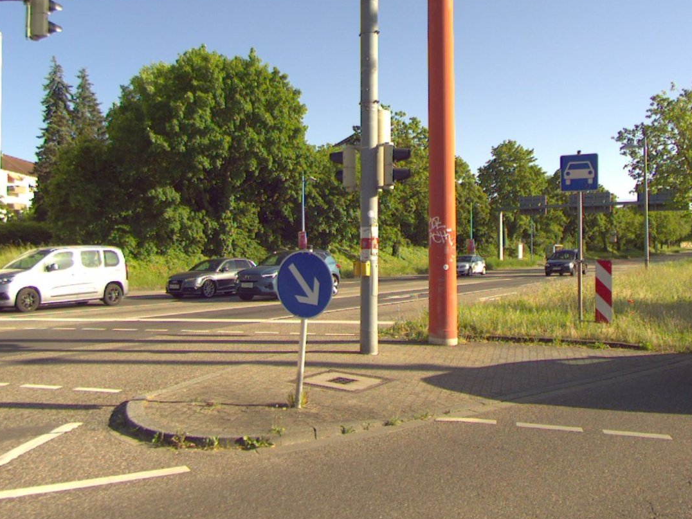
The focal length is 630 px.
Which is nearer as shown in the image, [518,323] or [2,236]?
[518,323]

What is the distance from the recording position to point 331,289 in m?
5.59

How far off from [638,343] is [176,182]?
36020mm

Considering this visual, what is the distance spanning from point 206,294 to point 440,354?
15073mm

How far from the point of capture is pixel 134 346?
31.4 ft

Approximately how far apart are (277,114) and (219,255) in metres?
9.07

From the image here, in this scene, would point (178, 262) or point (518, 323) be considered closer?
point (518, 323)

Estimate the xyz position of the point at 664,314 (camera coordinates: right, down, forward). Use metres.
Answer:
(5.45, 0.90, 11.21)

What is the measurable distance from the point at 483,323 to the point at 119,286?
12792 mm

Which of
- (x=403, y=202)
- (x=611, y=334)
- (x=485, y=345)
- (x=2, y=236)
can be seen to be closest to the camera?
(x=485, y=345)

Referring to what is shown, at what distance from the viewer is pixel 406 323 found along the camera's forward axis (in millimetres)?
11194

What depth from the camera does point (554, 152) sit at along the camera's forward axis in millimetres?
10698

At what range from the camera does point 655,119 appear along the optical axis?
132ft

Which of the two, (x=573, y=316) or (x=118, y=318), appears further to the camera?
(x=118, y=318)

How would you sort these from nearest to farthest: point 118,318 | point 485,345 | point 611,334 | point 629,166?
point 485,345 → point 611,334 → point 118,318 → point 629,166

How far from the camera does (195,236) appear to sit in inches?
1476

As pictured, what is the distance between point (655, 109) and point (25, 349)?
1573 inches

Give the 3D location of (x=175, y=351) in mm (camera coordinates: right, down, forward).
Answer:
(-2463, 1273, 9059)

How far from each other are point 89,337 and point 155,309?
6023 mm

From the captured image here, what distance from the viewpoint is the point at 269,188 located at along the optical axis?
47.9 meters

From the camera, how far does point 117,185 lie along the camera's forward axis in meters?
35.3

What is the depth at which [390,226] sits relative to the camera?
168 feet

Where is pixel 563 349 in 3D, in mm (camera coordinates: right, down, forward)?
(3074, 1226, 9222)
